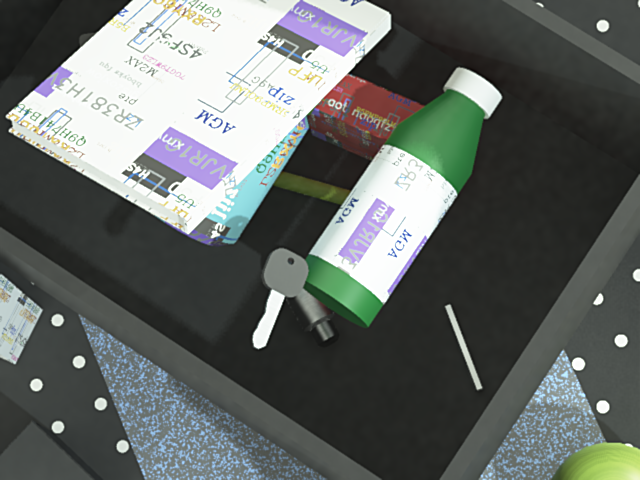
The bottle at x=399, y=200 — depth?
The camera is 114.8cm from the bottle at x=399, y=200.

From the camera, how far is point x=1, y=162?
Its depth is about 129.2cm.

Tell me how far into the scene the key at x=280, y=287 sits, measured from the camera.
It's about 113.8cm away.

Checking: how far is the book at x=193, y=94 from my camera right now?
About 112.6cm.

Could you check if point x=607, y=90 is closer to the camera than 58cm? Write 1 for yes and 0 for no.
0

How far into the scene is point x=316, y=248, counting from the camera?
It's roughly 115.7cm from the lens.

If you measured straight from the key at x=280, y=287 to the book at x=193, y=94 with a ruler, what would you get?
They're about 11.2cm apart.

how far apart point x=316, y=248 and the bottle at x=399, y=200
Somewhere around 5.2cm.

